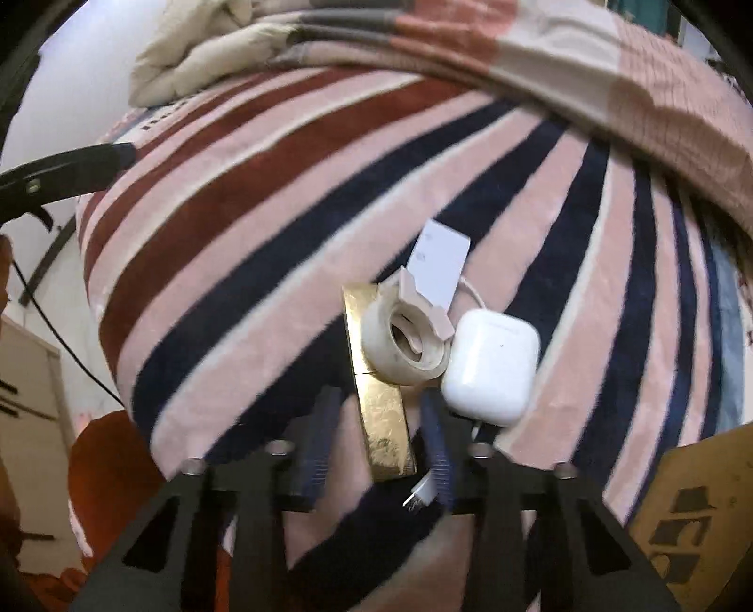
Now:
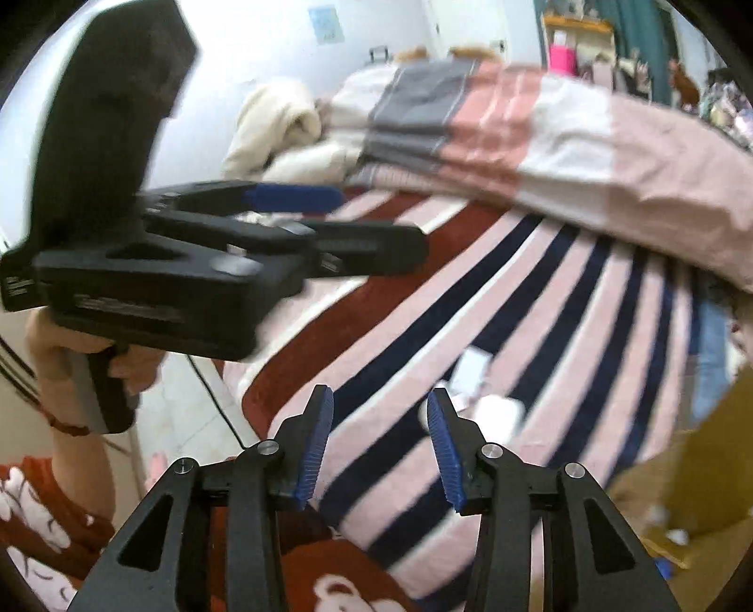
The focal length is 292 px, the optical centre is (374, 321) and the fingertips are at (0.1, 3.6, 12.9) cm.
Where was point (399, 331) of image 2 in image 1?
[309, 201]
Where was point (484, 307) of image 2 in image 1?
[451, 173]
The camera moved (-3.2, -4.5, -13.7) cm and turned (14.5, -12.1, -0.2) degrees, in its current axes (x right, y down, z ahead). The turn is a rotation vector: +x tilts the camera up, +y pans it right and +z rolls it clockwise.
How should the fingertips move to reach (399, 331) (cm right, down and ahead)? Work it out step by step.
Match in image 1: (309, 201)
Lens distortion: too large to triangulate
Estimated depth ≈ 34.1 cm
Right of the camera = (x − centre x) × depth / focal length = (399 − 374) × 34.1 / 292 = 2.9 cm
Down from the camera = (y − centre y) × depth / focal length = (331 − 321) × 34.1 / 292 = 1.2 cm
From the fingertips = (right, down, depth) − fingertips = (2.9, 1.2, 34.1) − (0.1, 3.6, 12.9) = (2.8, -2.4, 21.2) cm
Would the fingertips close on that exact spot? no
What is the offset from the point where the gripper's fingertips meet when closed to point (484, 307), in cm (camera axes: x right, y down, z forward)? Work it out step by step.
Match in image 1: (451, 173)
Lens distortion: too large to triangulate
Estimated depth ≈ 33.8 cm
Right of the camera ≈ 13.4 cm
Down from the camera ≈ -1.7 cm
From the fingertips = (right, down, depth) − fingertips = (13.4, -1.7, 33.8) − (0.1, 3.6, 12.9) = (13.3, -5.3, 20.9) cm
Would the fingertips close on that exact spot? no
